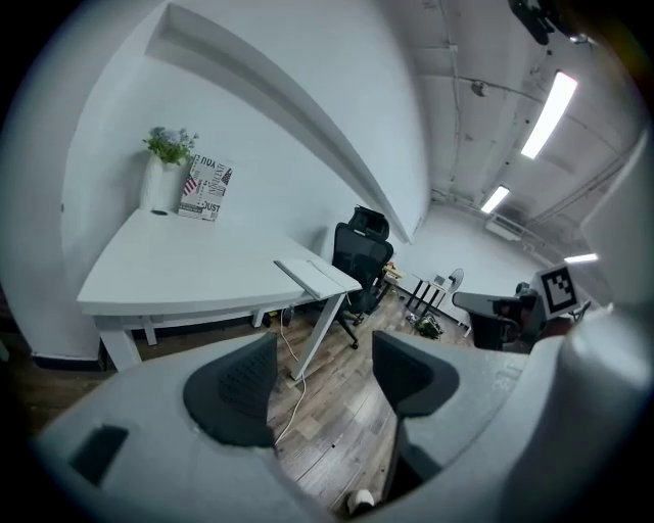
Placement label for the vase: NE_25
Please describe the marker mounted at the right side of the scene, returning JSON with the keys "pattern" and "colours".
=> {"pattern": "blocky square fiducial marker", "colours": ["black", "white"]}
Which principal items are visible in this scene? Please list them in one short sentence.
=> The scene contains white desks, a black office chair, a vase of flowers, a printed book or box, a white cable and ceiling lights.
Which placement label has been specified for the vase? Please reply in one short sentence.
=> The placement label specified for the vase is NE_25.
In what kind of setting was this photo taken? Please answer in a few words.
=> An indoor office or workspace
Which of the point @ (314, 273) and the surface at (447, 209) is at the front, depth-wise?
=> The point @ (314, 273).
